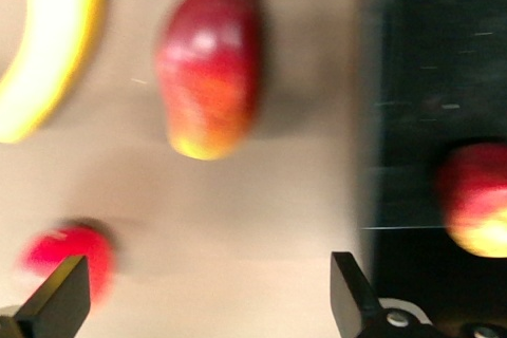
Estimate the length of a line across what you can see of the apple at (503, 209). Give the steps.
True size ≈ 7.2 cm
Opposite edges: (503, 144), (503, 257)
Size in pixels = 257 - 144 = 113 px
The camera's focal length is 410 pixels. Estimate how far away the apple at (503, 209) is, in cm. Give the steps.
Distance = focal length × true size / size in pixels = 410 × 7.2 / 113 = 26.1 cm
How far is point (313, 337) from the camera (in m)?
0.42
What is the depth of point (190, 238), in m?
0.37
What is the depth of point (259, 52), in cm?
26.4
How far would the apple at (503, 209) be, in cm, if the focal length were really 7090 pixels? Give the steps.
Distance = focal length × true size / size in pixels = 7090 × 7.2 / 113 = 451.8 cm
